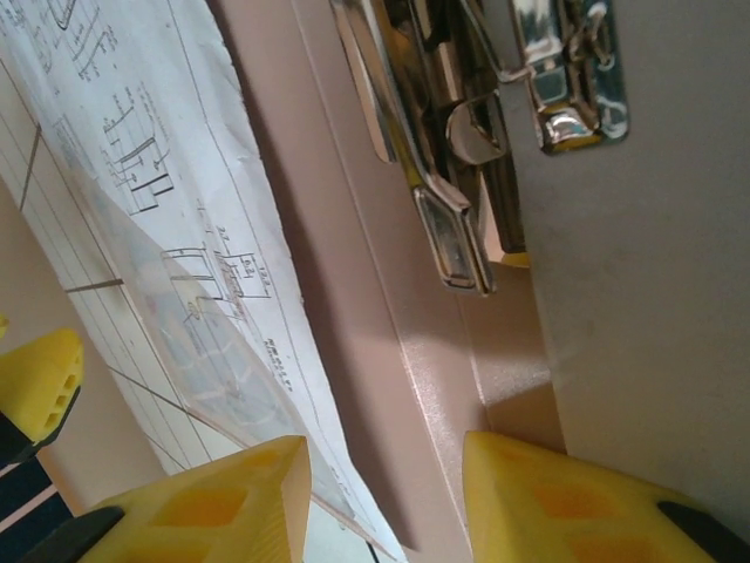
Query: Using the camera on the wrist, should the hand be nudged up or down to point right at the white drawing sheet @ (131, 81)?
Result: up
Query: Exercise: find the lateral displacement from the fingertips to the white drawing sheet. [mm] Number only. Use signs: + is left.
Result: +78
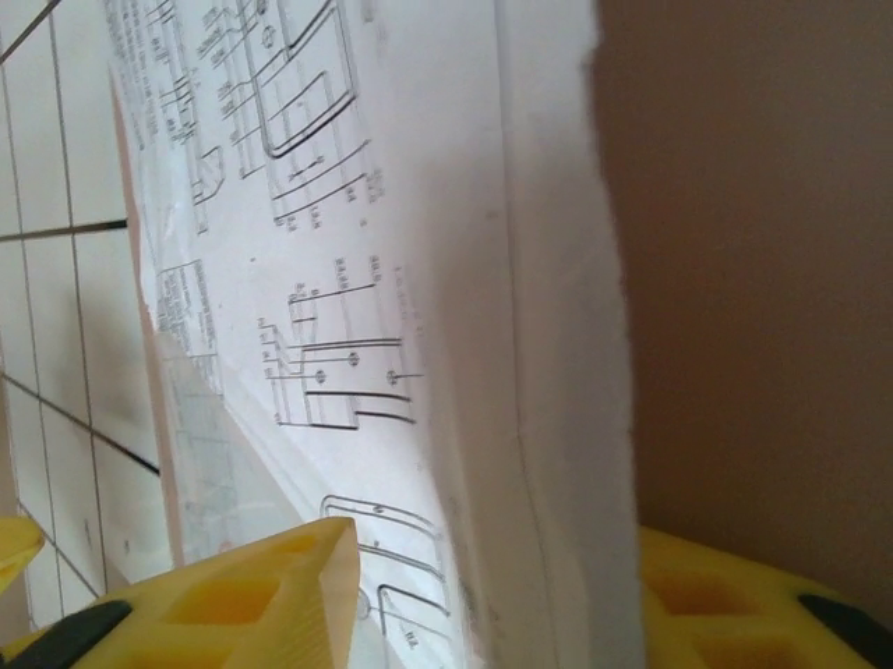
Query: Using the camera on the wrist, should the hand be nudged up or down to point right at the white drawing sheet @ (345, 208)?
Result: up
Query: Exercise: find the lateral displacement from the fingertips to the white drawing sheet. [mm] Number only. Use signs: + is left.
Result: +23
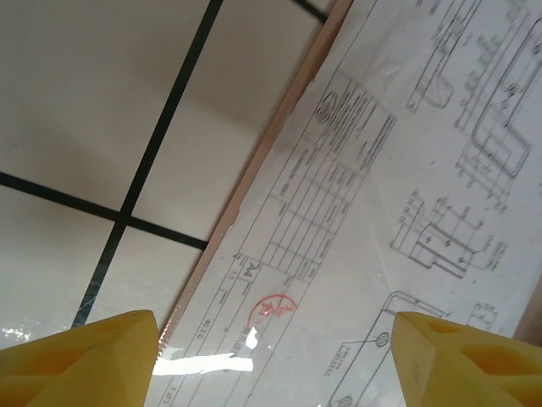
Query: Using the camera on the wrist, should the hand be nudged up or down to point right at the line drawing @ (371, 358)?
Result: down
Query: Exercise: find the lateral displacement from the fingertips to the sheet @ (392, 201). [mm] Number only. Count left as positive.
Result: -58
